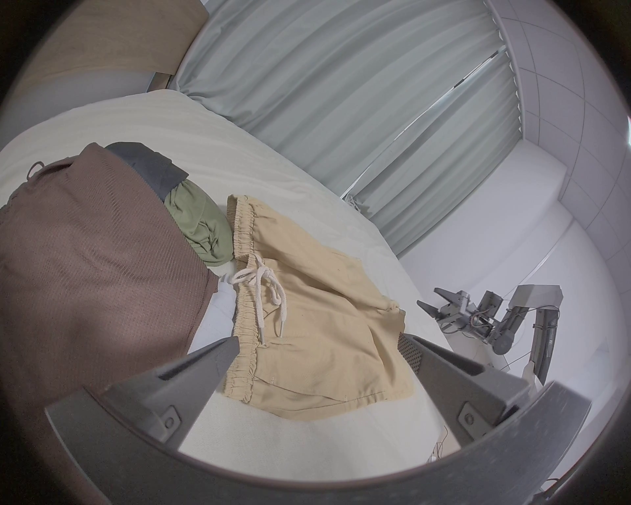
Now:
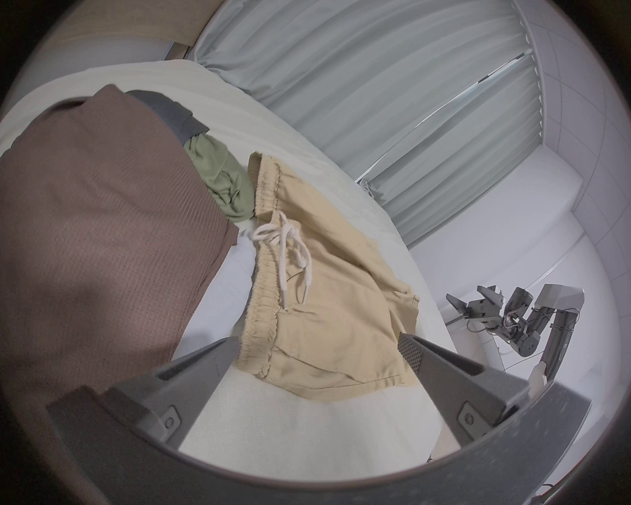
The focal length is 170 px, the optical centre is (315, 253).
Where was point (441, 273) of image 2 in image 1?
[434, 278]
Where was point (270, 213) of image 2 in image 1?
[247, 256]
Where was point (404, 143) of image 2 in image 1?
[385, 156]
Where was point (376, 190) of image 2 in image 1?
[362, 204]
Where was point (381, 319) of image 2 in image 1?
[361, 341]
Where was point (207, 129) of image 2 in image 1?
[186, 175]
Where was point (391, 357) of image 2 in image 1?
[373, 375]
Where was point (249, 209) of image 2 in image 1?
[228, 253]
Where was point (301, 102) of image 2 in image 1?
[282, 124]
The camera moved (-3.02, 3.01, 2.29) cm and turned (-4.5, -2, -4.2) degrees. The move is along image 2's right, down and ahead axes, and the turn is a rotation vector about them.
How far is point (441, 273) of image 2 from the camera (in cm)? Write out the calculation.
Match in image 1: (434, 278)
Lens distortion: too large to triangulate
Estimated depth ≈ 188.1 cm
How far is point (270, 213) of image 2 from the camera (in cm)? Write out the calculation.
Match in image 1: (247, 256)
Lens distortion: small
Without the rotation = (247, 256) rotated by (4.5, 2, 4.2) degrees = (254, 238)
Parallax in y = 238 - 213 = 25 px
Pixels from centre = 238 - 253 = -15 px
Depth = (focal length × move down - pixels from centre × move ahead) / parallax = (170 × 3.01 - (-15) × 2.29) / 25 = (511.7 - (-34.35)) / 25 = 546.05 / 25 = 21.8 cm
